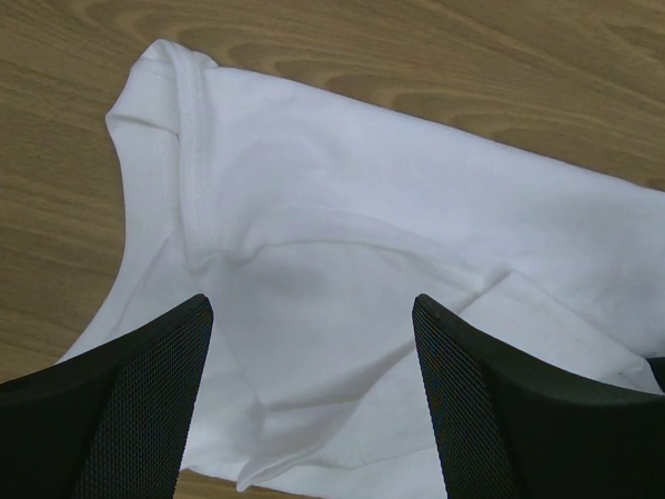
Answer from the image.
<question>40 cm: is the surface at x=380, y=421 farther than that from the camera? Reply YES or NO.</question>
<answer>NO</answer>
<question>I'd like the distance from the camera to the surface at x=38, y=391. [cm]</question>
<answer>Its depth is about 7.0 cm.</answer>
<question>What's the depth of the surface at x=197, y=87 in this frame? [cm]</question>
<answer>21.2 cm from the camera.</answer>
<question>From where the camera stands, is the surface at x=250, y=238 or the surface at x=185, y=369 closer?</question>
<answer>That's the surface at x=185, y=369.</answer>
